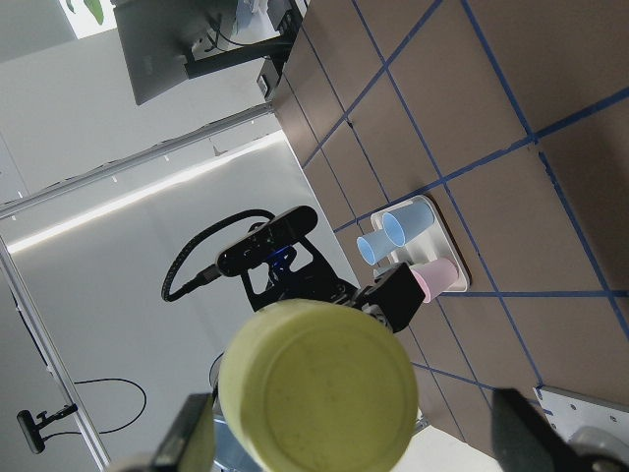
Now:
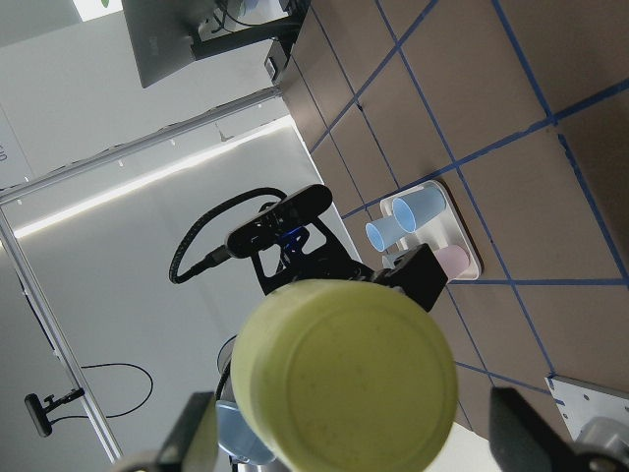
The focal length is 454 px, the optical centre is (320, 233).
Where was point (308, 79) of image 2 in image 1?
[299, 96]
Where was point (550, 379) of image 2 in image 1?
[538, 389]
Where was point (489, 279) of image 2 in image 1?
[478, 291]
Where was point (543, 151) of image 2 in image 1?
[524, 168]
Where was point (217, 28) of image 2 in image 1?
[210, 47]
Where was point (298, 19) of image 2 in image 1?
[289, 38]
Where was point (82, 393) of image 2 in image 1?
[75, 409]
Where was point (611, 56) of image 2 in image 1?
[585, 79]
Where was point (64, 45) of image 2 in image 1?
[59, 62]
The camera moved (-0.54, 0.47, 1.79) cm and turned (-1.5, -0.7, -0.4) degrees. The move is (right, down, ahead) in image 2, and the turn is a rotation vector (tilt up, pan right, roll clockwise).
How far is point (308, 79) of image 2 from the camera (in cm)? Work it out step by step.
Same point in image 1: (299, 96)
Lens distortion: small
Without the rotation = (299, 96) rotated by (1.5, 0.7, 0.4) degrees = (305, 83)
Disparity in y = 83 - 79 = 4 px, too small to triangulate
Depth ~ 125.8 cm
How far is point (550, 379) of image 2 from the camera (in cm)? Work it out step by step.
Same point in image 1: (538, 389)
Lens distortion: small
Without the rotation = (538, 389) rotated by (1.5, 0.7, 0.4) degrees = (542, 378)
Disparity in x = 542 - 550 = -8 px, too small to triangulate
Depth ~ 85.1 cm
